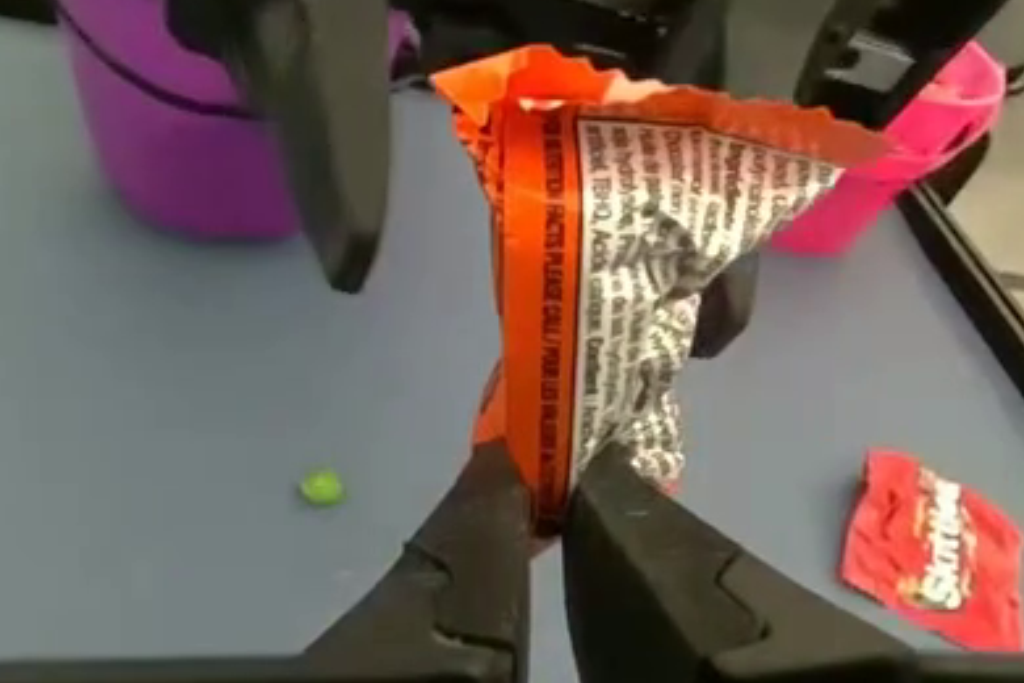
Suppose the lens faces north horizontally: is the red candy packet at (x=933, y=550) more to the west or east of the image centre?
A) east
B) west

A) east

From the camera's angle, does the orange candy wrapper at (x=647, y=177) head right if it's pushed away from the red candy packet at (x=933, y=550)?
A) yes
B) no

B) no

In a camera coordinate system whose z axis points into the scene, would the red candy packet at (x=933, y=550) sit at a higher z than the orange candy wrapper?
A) no
B) yes

B) yes

Suppose a depth sensor read the orange candy wrapper as exactly as far away as the red candy packet at (x=933, y=550), and the reading for the red candy packet at (x=933, y=550) was accurate. Was the reading for the orange candy wrapper too high or too low?
A) too low
B) too high

B) too high

